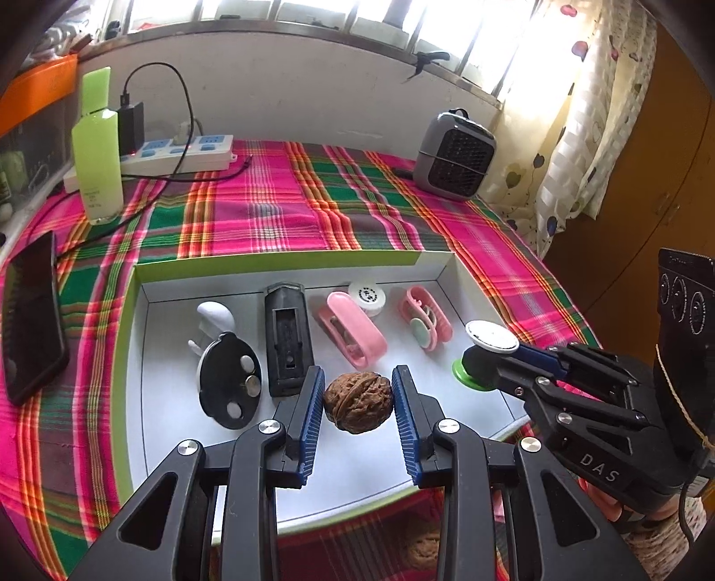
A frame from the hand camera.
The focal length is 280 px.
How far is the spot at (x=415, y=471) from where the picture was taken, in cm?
The camera is 6.7 cm from the spot at (x=415, y=471).
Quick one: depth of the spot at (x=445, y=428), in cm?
7.6 cm or so.
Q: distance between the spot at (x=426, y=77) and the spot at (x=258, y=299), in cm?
Roughly 57.7 cm in a straight line.
